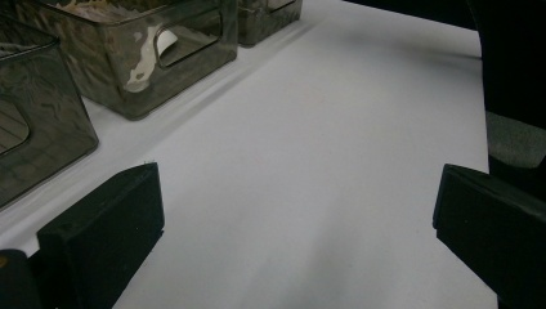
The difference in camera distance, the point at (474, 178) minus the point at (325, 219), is -10.4cm.
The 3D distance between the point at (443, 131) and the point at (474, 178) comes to 21.1cm.
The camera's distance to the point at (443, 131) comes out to 25.7cm.
